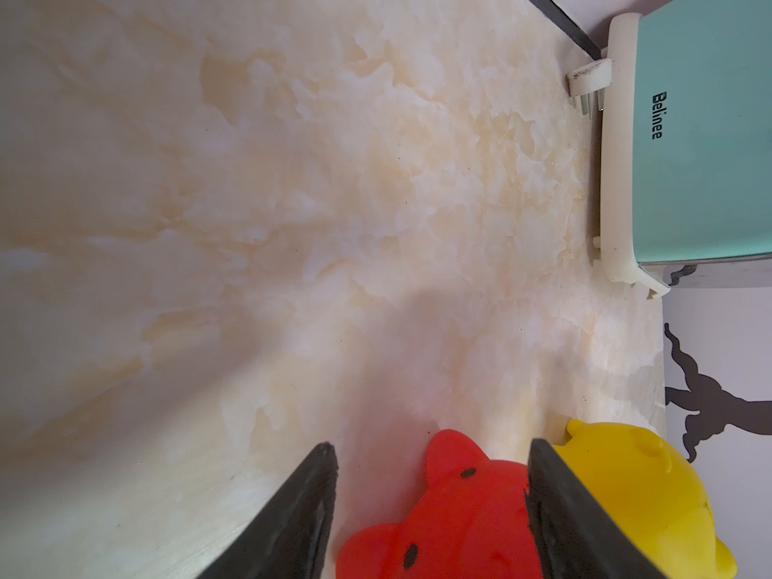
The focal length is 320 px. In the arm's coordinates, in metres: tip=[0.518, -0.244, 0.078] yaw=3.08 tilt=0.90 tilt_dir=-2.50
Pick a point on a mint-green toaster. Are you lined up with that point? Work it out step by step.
Mint-green toaster: at (764, 126)
Where the gripper would land if lowered straight down: (333, 412)
Error right in the picture ≈ 0.301 m
Error up in the picture ≈ 0.173 m
Picture right, in the arm's axes = (cos(yaw), sin(yaw)) = (cos(3.08), sin(3.08)) = (-0.998, 0.062)
Picture up, in the arm's axes = (-sin(yaw), cos(yaw)) = (-0.062, -0.998)
Move = error right × picture right + error up × picture up = 0.301 × (-0.998, 0.062) + 0.173 × (-0.062, -0.998) = (-0.311, -0.154) m
New position = tip + move = (0.518, -0.244) + (-0.311, -0.154) = (0.207, -0.398) m
Distance to move = √((-0.311)² + (-0.154)²) = 0.347 m
Lined up (within 0.02 m)? 0.347 ≥ 0.02, so no
